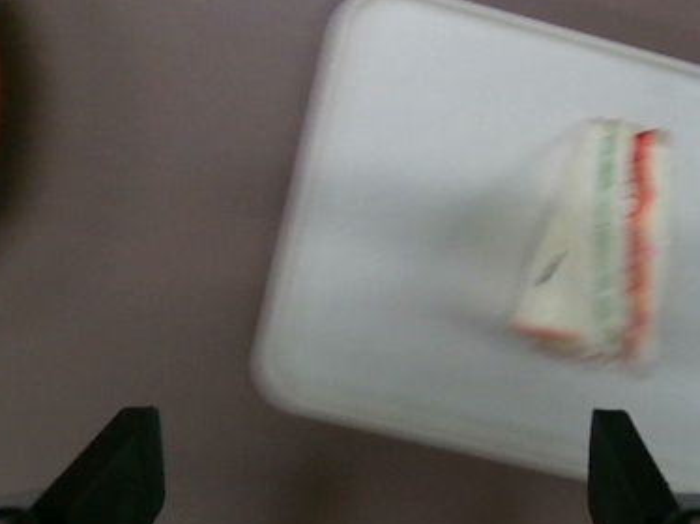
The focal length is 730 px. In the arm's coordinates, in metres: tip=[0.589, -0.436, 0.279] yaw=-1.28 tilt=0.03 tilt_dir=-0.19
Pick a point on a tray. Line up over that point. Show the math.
Tray: at (414, 197)
Spot straight below the gripper: (407, 207)
Offset right in the picture ≈ 0.004 m
Offset up in the picture ≈ 0.007 m
Picture right, in the arm's axes = (cos(yaw), sin(yaw)) = (cos(-1.28), sin(-1.28)) = (0.287, -0.958)
Picture up, in the arm's axes = (-sin(yaw), cos(yaw)) = (0.958, 0.287)
Move = offset right × picture right + offset up × picture up = 0.004 × (0.287, -0.958) + 0.007 × (0.958, 0.287) = (0.008, -0.002) m
Target = tip + move = (0.589, -0.436) + (0.008, -0.002) = (0.597, -0.438) m
Length of the move = √(0.008² + (-0.002)²) = 0.008 m
Lined up before moving (within 0.02 m)? 0.008 < 0.02, so yes
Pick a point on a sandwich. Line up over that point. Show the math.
Sandwich: at (599, 253)
Spot straight below the gripper: (407, 207)
Offset right in the picture ≈ 0.117 m
Offset up in the picture ≈ -0.030 m
Picture right, in the arm's axes = (cos(yaw), sin(yaw)) = (cos(-1.28), sin(-1.28)) = (0.287, -0.958)
Picture up, in the arm's axes = (-sin(yaw), cos(yaw)) = (0.958, 0.287)
Move = offset right × picture right + offset up × picture up = 0.117 × (0.287, -0.958) + (-0.030) × (0.958, 0.287) = (0.005, -0.121) m
Target = tip + move = (0.589, -0.436) + (0.005, -0.121) = (0.594, -0.557) m
Length of the move = √(0.005² + (-0.121)²) = 0.121 m
Lined up before moving (within 0.02 m)? 0.121 ≥ 0.02, so no
